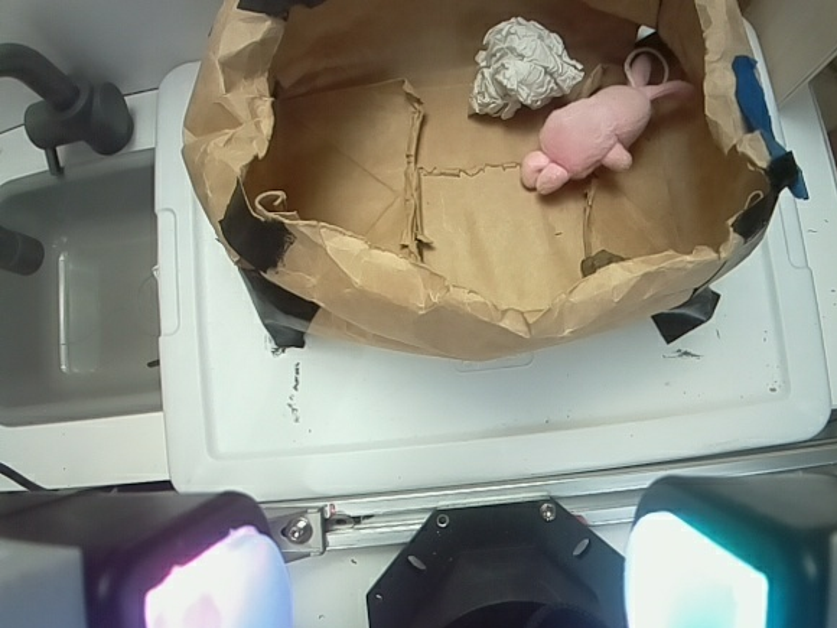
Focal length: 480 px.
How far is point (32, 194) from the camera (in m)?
0.344
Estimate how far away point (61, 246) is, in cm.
36.9
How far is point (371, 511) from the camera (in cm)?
28.6
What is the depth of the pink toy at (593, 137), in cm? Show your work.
Physical size ~ 10.0 cm
Edges: (526, 187), (669, 81)
Apparent size = sqrt((669 - 526)**2 + (187 - 81)**2) = 178 px
Distance = focal length * physical size / apparent size = 480 * 10.0 / 178 = 27.0 cm
